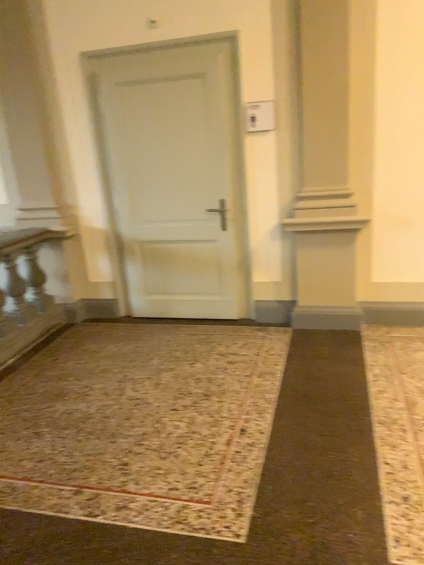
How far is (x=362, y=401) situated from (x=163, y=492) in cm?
127

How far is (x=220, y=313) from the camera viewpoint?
4.17 meters

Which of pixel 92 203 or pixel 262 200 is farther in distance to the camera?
pixel 92 203

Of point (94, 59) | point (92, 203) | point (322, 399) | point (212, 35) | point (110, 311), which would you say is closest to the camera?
point (322, 399)

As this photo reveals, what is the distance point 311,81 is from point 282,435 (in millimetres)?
2458

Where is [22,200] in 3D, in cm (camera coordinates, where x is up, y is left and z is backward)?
(68, 170, -421)

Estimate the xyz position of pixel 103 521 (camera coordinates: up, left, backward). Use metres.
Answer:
(-1.05, 0.46, -2.02)

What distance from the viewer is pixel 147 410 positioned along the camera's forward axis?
284 centimetres

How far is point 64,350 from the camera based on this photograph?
3793 millimetres

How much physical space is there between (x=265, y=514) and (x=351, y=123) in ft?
8.95

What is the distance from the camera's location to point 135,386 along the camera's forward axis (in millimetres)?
3139

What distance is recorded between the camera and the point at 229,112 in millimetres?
3645

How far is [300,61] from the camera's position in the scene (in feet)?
11.0

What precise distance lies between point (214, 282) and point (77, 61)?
7.03 feet

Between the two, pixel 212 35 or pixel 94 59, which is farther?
pixel 94 59

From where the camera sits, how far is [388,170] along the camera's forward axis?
11.5 ft

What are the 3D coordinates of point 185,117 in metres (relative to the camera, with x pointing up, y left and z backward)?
(1.26, 0.20, -3.71)

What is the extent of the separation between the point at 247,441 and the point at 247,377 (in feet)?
2.28

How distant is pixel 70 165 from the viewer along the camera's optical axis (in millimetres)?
4121

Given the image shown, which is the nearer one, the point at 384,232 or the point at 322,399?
the point at 322,399

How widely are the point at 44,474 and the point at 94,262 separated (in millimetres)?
2302

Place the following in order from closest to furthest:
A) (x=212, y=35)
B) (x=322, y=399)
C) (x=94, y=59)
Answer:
(x=322, y=399)
(x=212, y=35)
(x=94, y=59)

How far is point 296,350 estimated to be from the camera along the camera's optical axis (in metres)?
3.45
